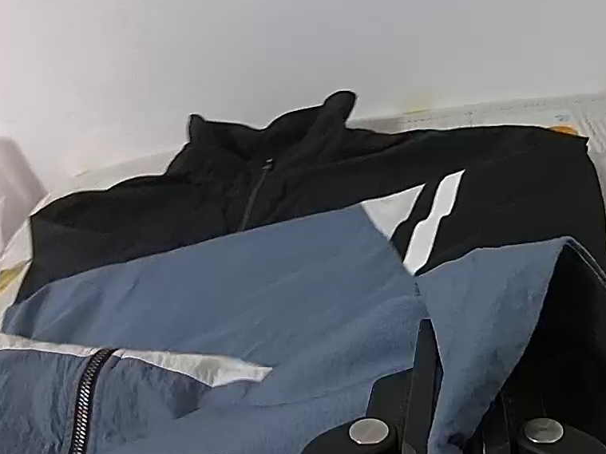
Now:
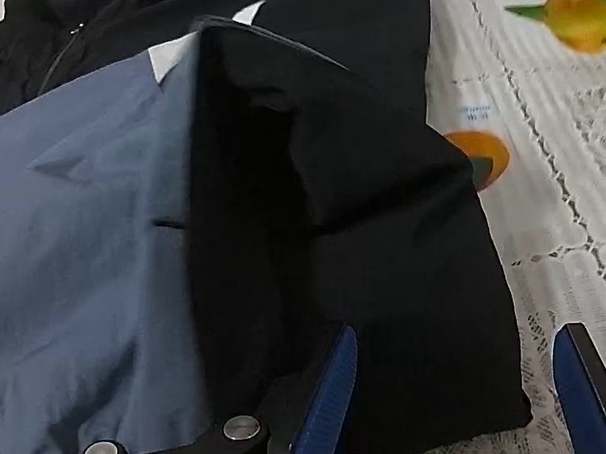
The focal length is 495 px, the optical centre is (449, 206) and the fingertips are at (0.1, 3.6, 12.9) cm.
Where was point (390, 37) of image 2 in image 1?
[578, 215]
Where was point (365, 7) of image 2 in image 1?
[551, 185]
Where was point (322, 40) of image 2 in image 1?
[517, 208]
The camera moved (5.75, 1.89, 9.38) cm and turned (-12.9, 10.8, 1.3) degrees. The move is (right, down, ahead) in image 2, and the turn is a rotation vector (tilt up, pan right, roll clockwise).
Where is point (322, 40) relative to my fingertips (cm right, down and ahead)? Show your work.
In image 1: (517, 208)
Lens distortion: too large to triangulate
Depth by eye: about 26.3 cm
Right of the camera: about -7.2 cm
Down from the camera: about -9.4 cm
From the fingertips = (right, down, depth) - fingertips = (-7.2, -9.4, 26.3) - (0.1, 3.6, 12.9) = (-7.3, -13.0, 13.4) cm
Between the fingers? no
